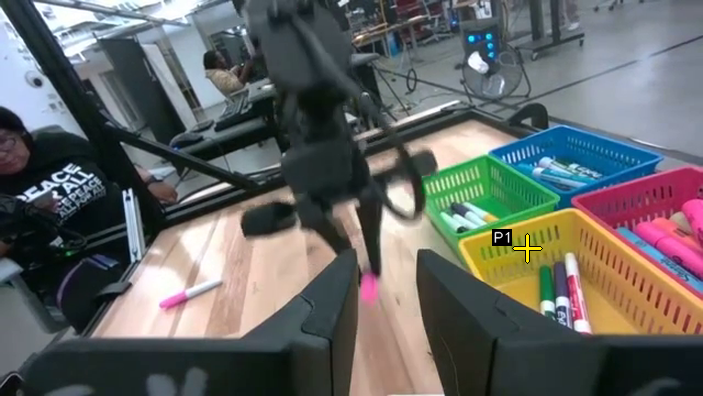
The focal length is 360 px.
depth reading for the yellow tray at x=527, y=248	0.332 metres
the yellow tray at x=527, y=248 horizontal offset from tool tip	0.153 metres to the right
